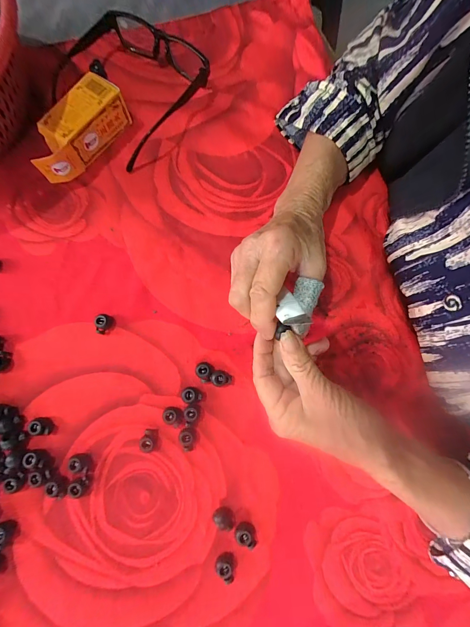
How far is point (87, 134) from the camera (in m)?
0.27
